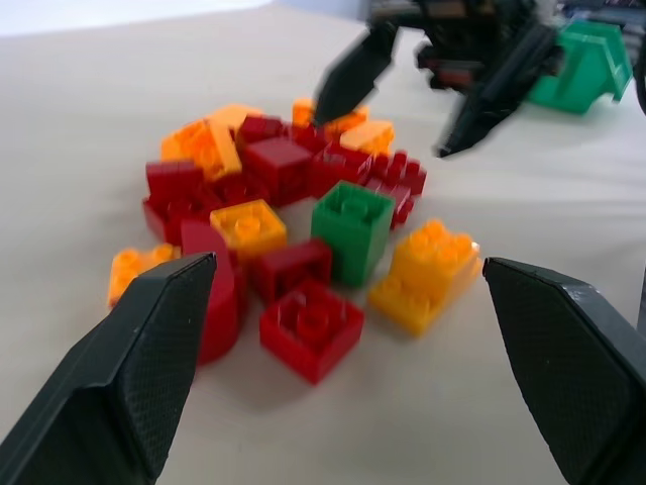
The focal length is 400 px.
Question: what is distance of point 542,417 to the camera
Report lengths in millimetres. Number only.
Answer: 78

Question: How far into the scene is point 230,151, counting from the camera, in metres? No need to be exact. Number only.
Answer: 0.24

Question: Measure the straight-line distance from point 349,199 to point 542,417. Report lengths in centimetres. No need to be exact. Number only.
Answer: 13

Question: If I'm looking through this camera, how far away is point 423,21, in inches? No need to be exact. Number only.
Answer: 8

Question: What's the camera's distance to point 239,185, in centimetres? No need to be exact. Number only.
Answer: 23

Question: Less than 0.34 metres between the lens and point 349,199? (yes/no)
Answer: yes

